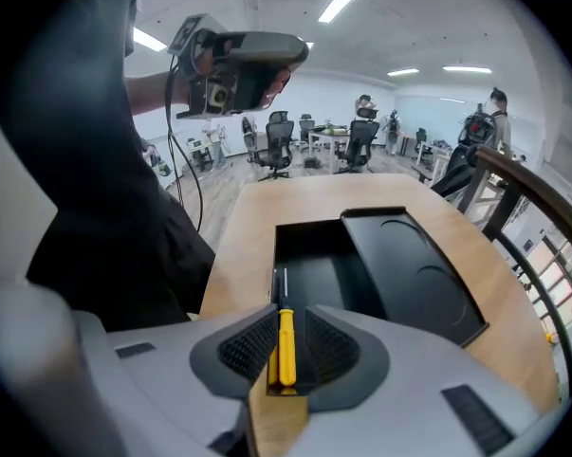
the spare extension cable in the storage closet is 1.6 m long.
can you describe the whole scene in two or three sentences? a gripper is in the foreground, with a yellow-handled screwdriver between its jaws and an open black box on a light wooden table. someone in dark clothes stands on the left, near a handheld device with a cable. behind the table is a bright room with black office chairs, desks and a few other people.
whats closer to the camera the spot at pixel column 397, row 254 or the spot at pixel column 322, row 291 the spot at pixel column 397, row 254
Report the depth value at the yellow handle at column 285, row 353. 8.9 cm
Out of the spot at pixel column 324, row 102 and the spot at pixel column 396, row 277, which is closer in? the spot at pixel column 396, row 277
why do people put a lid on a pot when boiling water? a lid traps the heat, so the water boils faster and uses less energy.
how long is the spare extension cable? the spare extension cable is 1.6 m long.
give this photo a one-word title workspace
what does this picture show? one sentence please a gripper's view of a yellow-handled screwdriver over an open black box on a wooden table, in a bright room with office chairs.
